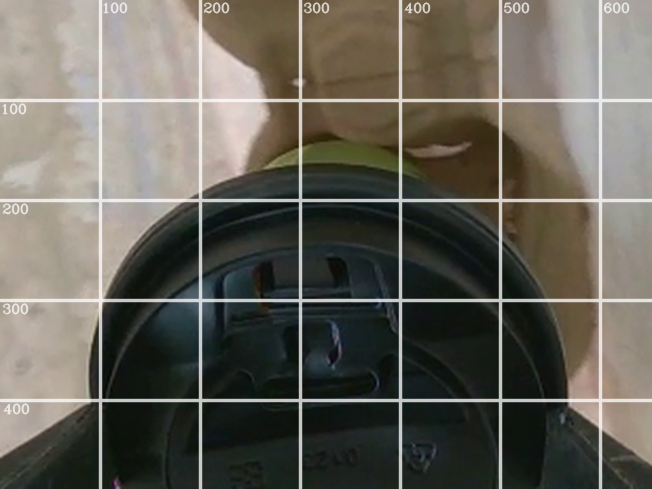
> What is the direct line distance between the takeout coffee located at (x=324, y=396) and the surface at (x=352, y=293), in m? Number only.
0.018
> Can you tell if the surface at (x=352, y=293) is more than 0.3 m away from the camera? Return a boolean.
false
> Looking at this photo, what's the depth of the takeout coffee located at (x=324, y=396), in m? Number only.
0.132
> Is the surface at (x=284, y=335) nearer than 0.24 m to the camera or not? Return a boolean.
true
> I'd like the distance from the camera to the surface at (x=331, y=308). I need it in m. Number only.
0.129
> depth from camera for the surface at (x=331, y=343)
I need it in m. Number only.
0.132
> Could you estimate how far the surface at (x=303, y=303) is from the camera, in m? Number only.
0.129
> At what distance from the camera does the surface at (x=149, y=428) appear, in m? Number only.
0.133
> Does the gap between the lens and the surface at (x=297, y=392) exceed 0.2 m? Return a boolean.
false
